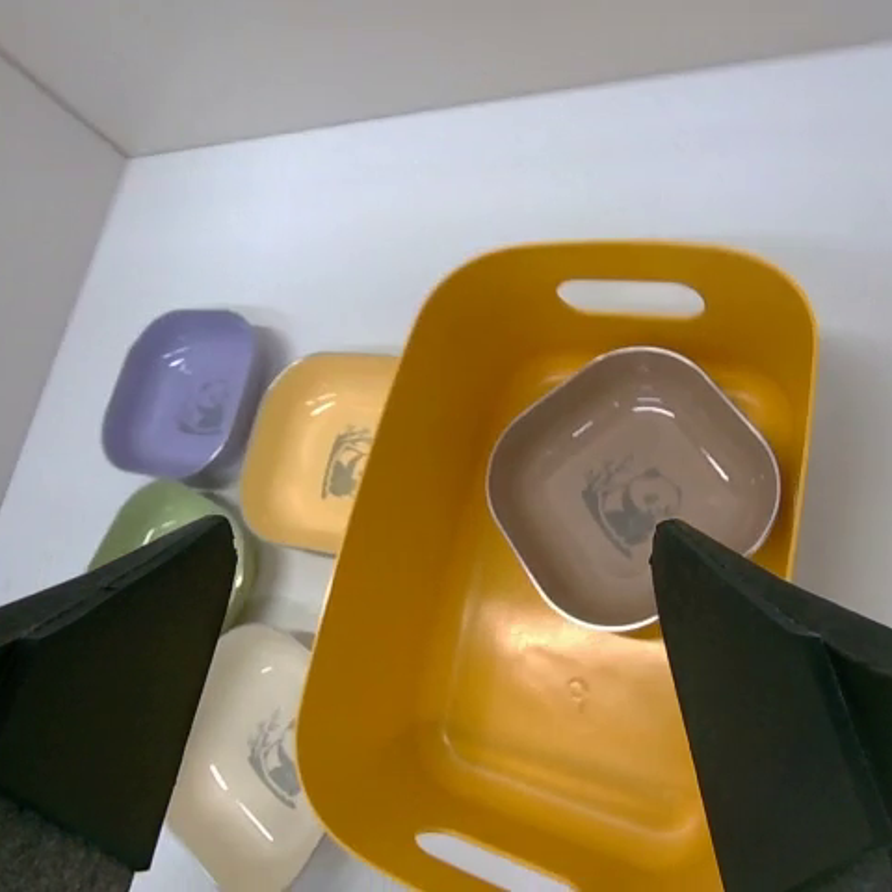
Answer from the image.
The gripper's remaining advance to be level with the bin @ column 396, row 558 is 0.134 meters.
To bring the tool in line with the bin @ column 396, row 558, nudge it left.
